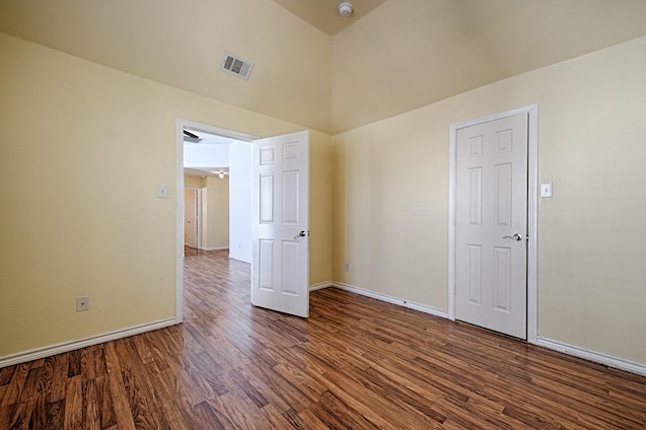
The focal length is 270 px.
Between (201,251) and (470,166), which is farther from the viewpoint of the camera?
(201,251)

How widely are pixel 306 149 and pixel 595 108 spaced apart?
2599 millimetres

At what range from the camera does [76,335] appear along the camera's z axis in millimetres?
2341

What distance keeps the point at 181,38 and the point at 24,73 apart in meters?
1.23

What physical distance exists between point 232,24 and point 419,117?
2295 millimetres

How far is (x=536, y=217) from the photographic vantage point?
2492 mm

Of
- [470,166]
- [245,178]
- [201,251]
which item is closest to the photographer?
[470,166]

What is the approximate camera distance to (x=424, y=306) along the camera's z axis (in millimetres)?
3288

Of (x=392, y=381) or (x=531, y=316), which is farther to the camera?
(x=531, y=316)

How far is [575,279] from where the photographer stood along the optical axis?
2297 millimetres

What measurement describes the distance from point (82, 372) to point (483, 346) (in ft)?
10.8

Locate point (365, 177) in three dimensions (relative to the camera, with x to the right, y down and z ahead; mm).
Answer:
(629, -548, 3975)

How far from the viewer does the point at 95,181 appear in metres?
2.44

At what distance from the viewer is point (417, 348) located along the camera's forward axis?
2396mm

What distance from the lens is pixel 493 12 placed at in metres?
2.24

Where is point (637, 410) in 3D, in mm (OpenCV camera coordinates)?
(1935, 1203, 1652)

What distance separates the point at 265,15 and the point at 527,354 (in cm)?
395

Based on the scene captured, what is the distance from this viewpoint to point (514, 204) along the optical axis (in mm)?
2628

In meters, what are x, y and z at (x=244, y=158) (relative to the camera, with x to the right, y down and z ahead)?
(-2.01, -1.44, 6.85)

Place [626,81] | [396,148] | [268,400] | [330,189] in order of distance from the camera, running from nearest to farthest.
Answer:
1. [268,400]
2. [626,81]
3. [396,148]
4. [330,189]

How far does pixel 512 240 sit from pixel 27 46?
4558mm

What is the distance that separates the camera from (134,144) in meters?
2.63
